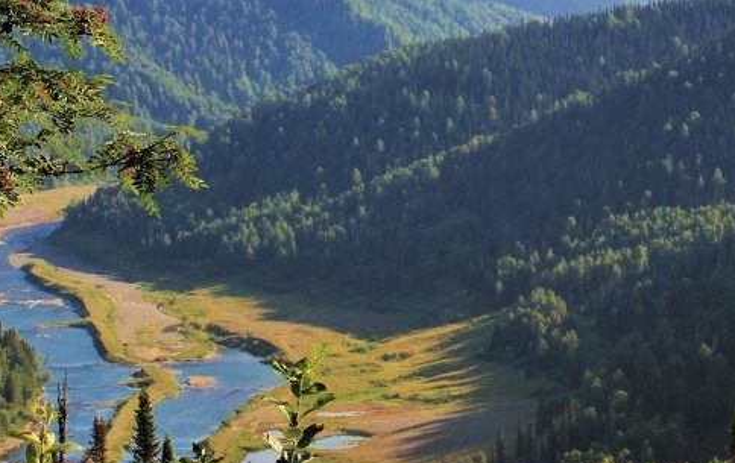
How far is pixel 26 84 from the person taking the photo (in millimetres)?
15370

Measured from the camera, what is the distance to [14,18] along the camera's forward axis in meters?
14.9

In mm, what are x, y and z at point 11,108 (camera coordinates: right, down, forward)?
(-3907, -1364, 15180)

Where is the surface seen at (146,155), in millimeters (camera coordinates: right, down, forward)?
(-2548, -890, 15954)

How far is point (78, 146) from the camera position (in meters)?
15.5

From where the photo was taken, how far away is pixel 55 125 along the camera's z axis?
15.7 meters

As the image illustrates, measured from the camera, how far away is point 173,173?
53.2 feet

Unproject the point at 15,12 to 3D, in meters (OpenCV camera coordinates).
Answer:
(-3.80, -2.37, 14.84)

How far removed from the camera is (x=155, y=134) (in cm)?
1721

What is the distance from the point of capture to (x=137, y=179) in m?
15.9

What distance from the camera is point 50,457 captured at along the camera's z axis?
838 cm

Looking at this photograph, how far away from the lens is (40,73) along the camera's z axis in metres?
15.5
